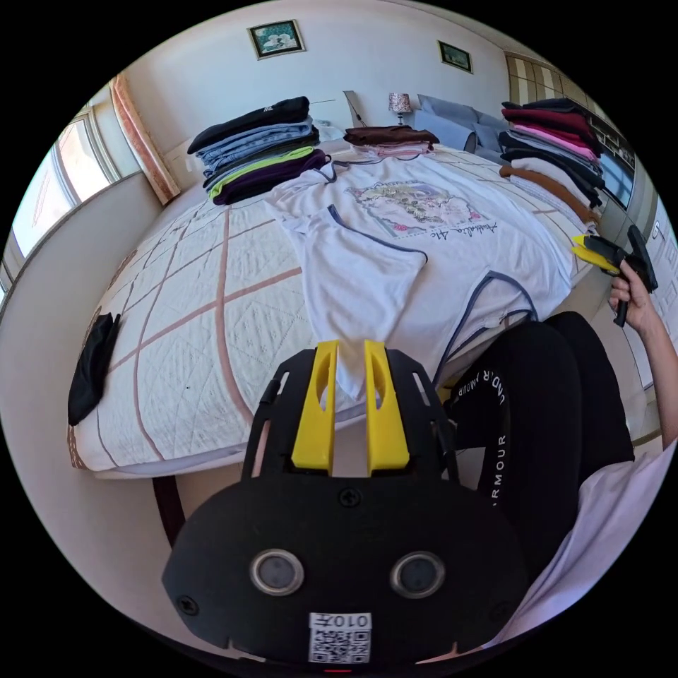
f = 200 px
- Estimate, in the real 3D scene, the distance from point (188,316) to point (353,202).
- ~358 mm
- What's the extra depth of point (249,177) beyond point (188,316)?
- ~212 mm
- What distance is point (452,235) from the camera at?
- ~243 mm
- In three-dimensional space, how far apart are point (272,450) and point (508,388)?
- ~290 mm
